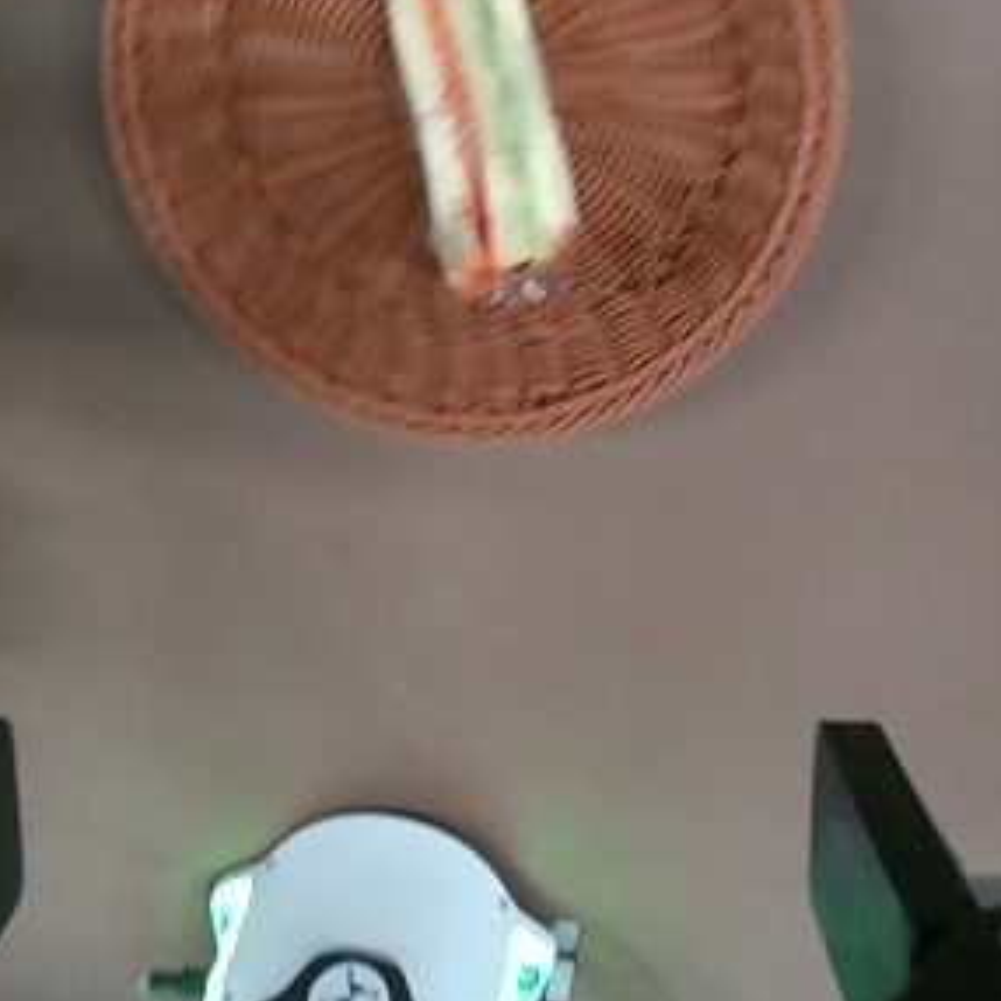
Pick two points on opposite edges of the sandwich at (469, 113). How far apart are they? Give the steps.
True size ≈ 5.1 cm
Opposite edges: (414, 125), (552, 97)
Apparent size = √((552 - 414)² + (125 - 97)²) = 141 px
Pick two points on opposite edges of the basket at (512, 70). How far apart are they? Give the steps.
True size ≈ 29.3 cm
Opposite edges: (103, 70), (848, 70)
Apparent size = 848 - 103 = 745 px
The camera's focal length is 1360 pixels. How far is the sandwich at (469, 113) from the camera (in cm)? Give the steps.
Distance = focal length · true size / apparent size = 1360 · 5.1 / 141 = 49.2 cm
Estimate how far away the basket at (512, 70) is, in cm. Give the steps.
Distance = focal length · true size / apparent size = 1360 · 29.3 / 745 = 53.5 cm
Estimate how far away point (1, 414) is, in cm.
66.6
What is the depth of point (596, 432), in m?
0.637
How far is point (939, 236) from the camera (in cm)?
58.9
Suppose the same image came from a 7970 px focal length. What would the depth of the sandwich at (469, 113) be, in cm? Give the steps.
Distance = focal length · true size / apparent size = 7970 · 5.1 / 141 = 288.3 cm
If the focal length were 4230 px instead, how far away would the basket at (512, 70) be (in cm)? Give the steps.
Distance = focal length · true size / apparent size = 4230 · 29.3 / 745 = 166.4 cm
